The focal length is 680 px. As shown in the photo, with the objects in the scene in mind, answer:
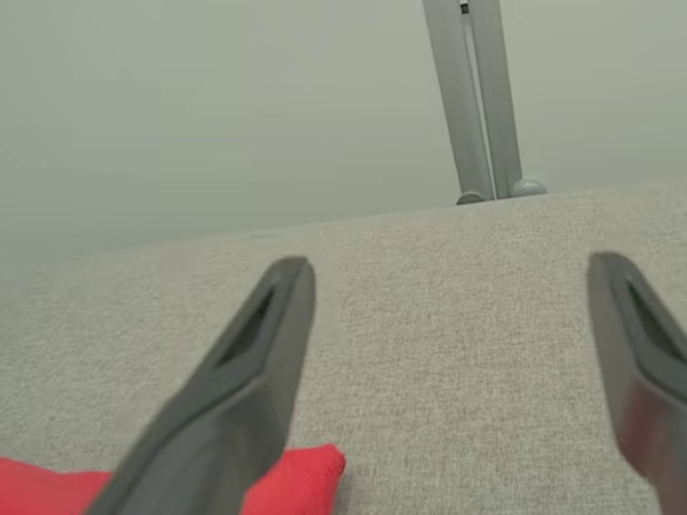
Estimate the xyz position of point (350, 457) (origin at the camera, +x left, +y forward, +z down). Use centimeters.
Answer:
(-0.4, 27.7, 7.9)

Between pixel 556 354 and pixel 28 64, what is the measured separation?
0.728 metres

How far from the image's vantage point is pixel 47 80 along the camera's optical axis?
0.810 meters

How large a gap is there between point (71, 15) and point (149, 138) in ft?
0.504

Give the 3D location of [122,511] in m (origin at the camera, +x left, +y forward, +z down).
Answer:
(0.021, 0.071, 0.025)

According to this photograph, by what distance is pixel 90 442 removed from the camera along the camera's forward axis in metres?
0.329

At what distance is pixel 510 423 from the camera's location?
0.268m

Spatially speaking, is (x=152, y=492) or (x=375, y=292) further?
(x=375, y=292)

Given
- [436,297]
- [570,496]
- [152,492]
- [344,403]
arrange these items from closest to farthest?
[152,492]
[570,496]
[344,403]
[436,297]

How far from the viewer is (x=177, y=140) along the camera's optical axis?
0.811 m

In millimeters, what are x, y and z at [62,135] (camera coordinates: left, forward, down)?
(329, 842, -146)

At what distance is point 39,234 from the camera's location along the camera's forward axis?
92.7 cm

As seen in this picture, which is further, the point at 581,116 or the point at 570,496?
the point at 581,116

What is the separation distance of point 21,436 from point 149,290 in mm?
128

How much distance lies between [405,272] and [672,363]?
0.312m

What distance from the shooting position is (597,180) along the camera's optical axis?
724mm

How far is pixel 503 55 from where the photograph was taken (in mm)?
682

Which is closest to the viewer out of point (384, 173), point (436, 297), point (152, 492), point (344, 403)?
point (152, 492)

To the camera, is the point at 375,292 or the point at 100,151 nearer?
the point at 375,292

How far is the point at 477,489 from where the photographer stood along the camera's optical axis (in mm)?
247

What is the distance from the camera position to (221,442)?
0.080 m

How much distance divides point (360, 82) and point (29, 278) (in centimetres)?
37.4

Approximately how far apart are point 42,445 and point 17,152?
2.064 ft
